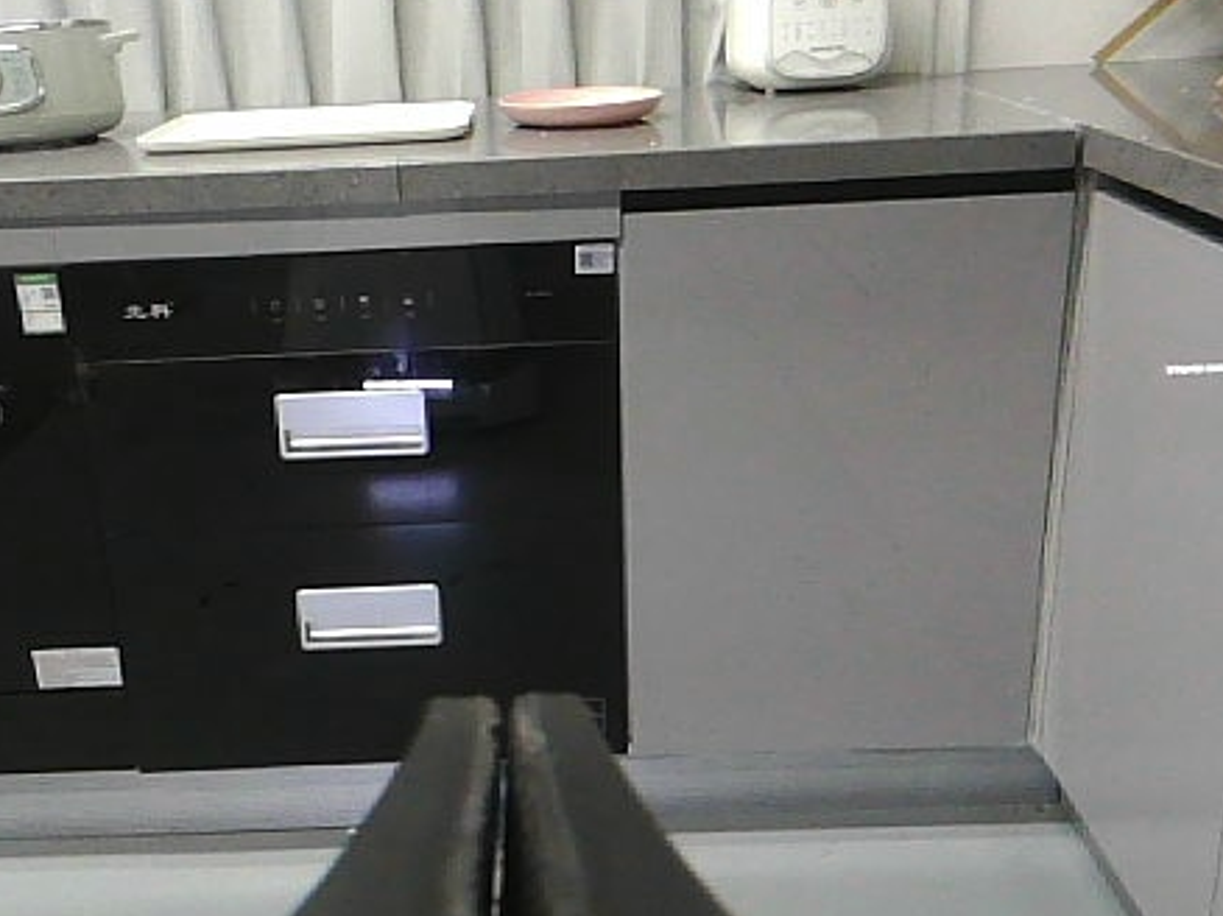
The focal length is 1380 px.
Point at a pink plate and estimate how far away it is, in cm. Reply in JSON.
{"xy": [554, 107], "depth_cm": 156.7}
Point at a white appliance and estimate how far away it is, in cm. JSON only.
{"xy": [808, 1], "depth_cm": 174.6}
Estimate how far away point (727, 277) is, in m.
1.448
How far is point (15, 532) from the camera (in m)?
1.569
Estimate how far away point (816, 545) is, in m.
1.556
